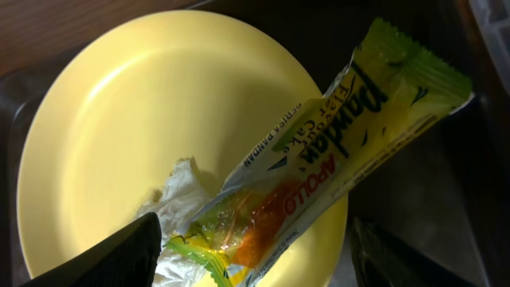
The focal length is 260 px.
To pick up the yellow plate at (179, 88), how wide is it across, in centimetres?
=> 8.9 cm.
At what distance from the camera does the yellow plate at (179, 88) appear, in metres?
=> 0.157 m.
